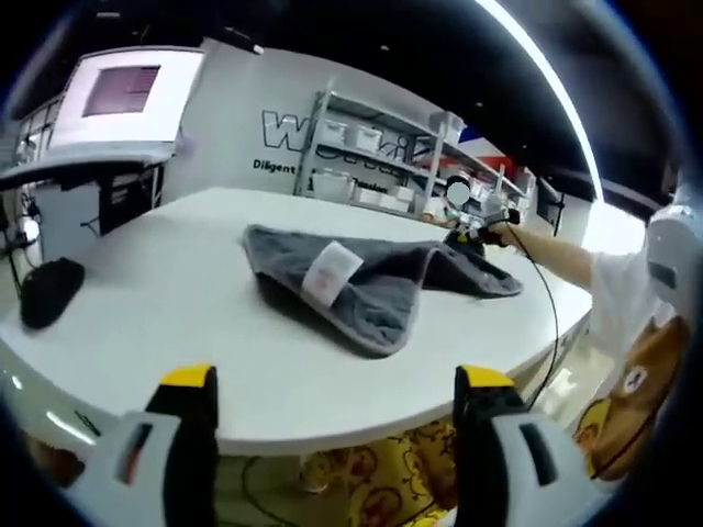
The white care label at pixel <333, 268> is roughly 2.8 cm across.
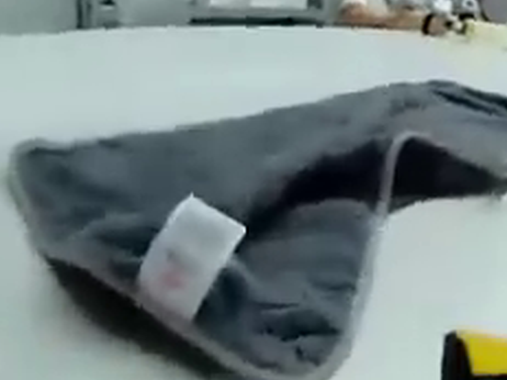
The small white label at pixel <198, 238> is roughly 3.0 cm across.
